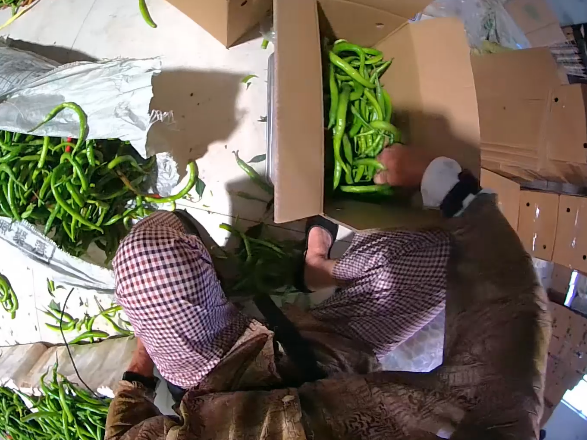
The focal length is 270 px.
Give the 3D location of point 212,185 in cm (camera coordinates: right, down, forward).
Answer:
(-19.8, -8.5, 63.0)

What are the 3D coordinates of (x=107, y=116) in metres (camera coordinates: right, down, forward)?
(-0.303, -0.173, 0.334)

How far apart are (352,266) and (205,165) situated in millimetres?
416

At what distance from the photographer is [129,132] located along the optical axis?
347 mm

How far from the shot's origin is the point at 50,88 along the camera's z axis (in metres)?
0.288

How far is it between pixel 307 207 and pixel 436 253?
0.193 metres

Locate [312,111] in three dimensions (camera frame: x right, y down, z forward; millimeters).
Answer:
(27, -140, 323)

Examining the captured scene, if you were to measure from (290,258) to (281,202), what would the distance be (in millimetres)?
428

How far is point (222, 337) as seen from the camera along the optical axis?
33.6 cm

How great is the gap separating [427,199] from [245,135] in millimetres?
458

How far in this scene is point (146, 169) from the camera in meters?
0.551

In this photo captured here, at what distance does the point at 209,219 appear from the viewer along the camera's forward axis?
639 millimetres

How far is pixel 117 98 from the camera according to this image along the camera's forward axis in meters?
0.336

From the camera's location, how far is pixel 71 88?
30.5cm

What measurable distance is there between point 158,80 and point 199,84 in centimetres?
12.7

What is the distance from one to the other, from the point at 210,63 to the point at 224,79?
6.6cm

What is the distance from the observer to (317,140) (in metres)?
0.342

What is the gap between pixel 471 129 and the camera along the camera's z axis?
33.3cm
